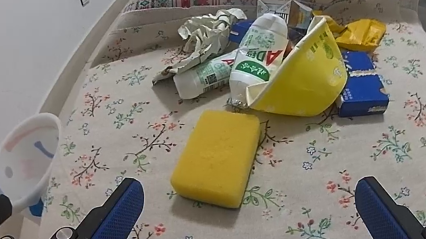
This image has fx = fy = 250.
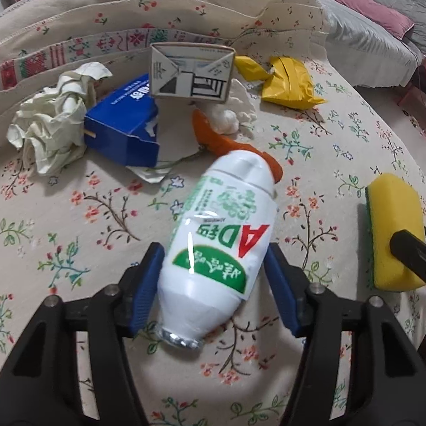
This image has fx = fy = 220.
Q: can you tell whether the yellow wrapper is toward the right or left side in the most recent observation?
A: Right
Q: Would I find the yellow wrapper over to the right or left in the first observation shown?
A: Right
